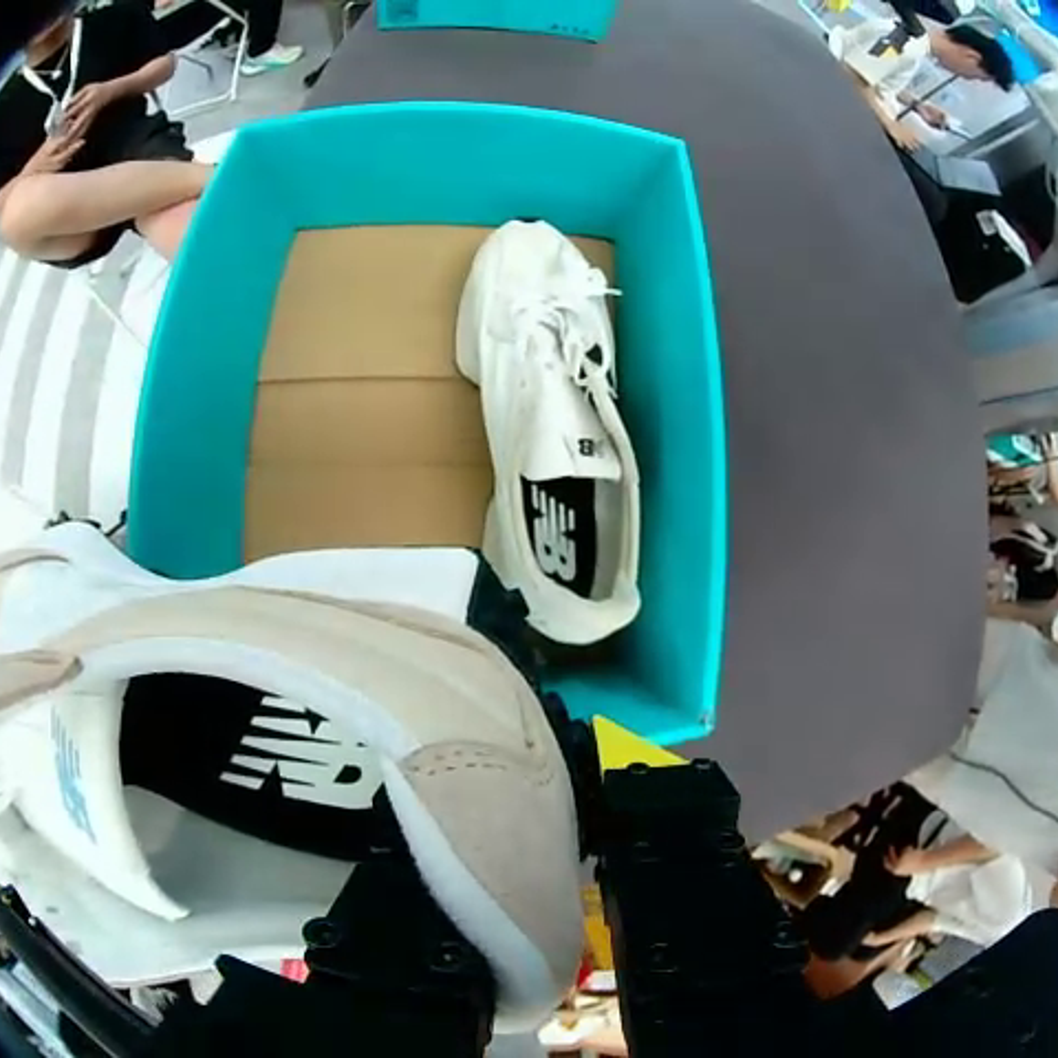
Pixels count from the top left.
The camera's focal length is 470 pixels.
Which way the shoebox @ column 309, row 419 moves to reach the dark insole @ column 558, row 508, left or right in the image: right.
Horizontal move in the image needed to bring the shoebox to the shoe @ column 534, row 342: right.
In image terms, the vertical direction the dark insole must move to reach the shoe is up.
